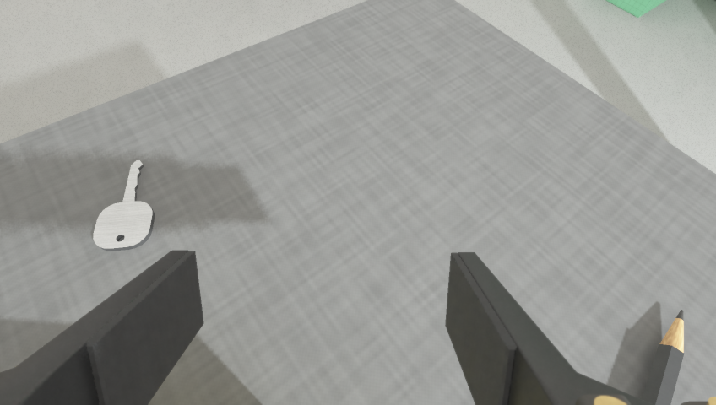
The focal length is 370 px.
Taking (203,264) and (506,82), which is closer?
(203,264)

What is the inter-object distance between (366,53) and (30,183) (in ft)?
0.732

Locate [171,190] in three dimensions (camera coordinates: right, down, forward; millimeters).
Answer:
(-103, -7, 205)

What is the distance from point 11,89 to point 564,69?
223.5cm

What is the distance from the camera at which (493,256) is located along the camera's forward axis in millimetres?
194

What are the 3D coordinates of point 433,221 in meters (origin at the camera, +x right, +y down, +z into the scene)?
(0.041, 0.010, 0.203)

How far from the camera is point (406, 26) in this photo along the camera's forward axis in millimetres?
297

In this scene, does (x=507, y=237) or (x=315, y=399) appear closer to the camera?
(x=315, y=399)

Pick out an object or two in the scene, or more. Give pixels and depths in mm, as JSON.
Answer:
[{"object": "key", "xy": [125, 218], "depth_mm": 191}]

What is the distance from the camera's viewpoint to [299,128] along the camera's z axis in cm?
23.4

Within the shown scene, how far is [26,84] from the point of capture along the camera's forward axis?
4.643ft

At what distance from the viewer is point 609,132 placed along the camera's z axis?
246 millimetres

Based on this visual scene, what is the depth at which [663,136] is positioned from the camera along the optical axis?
145.5 centimetres

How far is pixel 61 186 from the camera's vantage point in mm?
202

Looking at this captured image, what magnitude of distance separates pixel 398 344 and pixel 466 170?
110 mm

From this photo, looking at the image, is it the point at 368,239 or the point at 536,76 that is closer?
the point at 368,239

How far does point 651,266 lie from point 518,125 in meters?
0.110

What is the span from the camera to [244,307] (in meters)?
0.173
